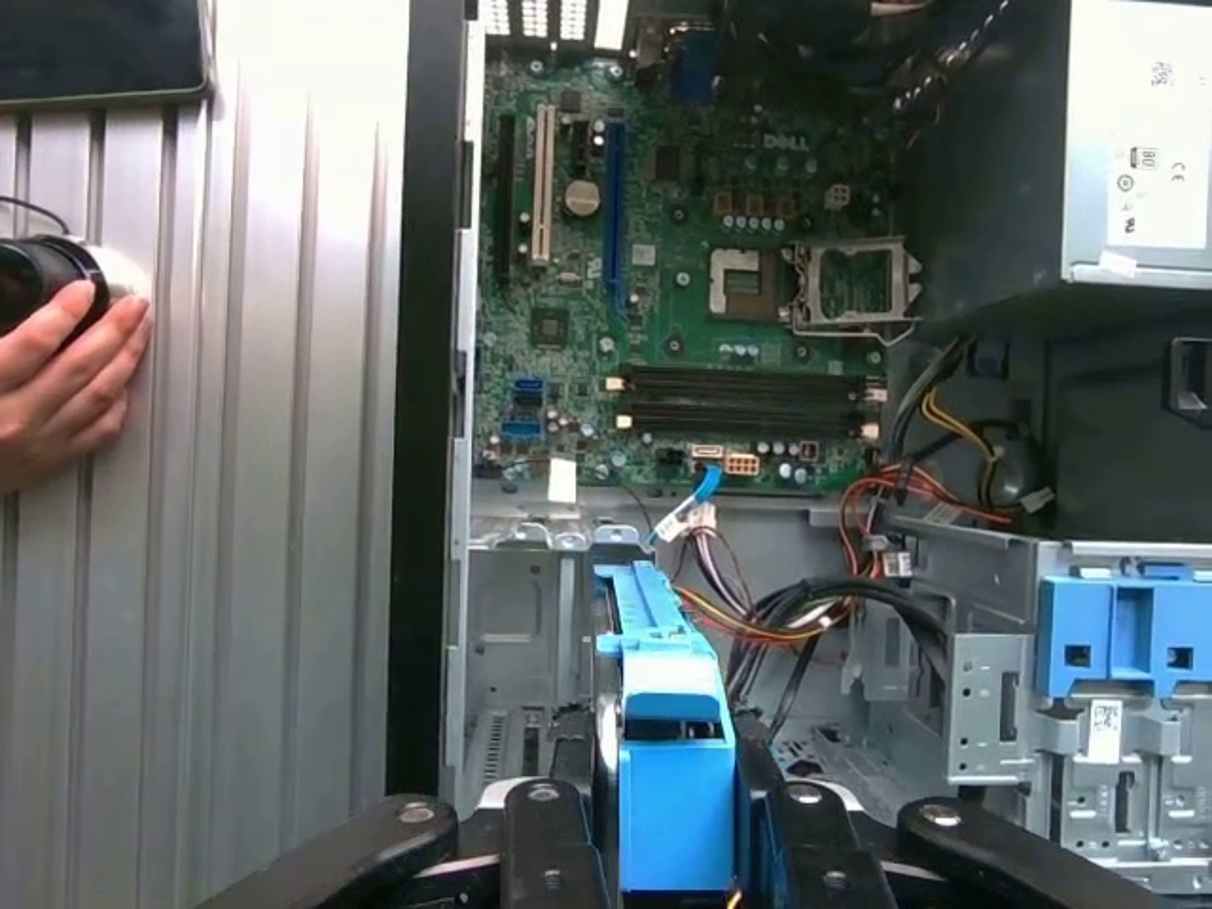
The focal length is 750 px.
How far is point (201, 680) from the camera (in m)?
0.44
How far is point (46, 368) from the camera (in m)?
0.39
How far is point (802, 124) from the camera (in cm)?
44.2
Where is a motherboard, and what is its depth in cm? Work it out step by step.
Pixel: (695, 273)
Edges: (688, 483), (705, 75)
Apparent size = sqrt((705 - 688)^2 + (483 - 75)^2) = 408 px
Actual size ≈ 23.7 cm
Distance from the camera = focal length * actual size / apparent size = 750 * 23.7 / 408 = 43.6 cm
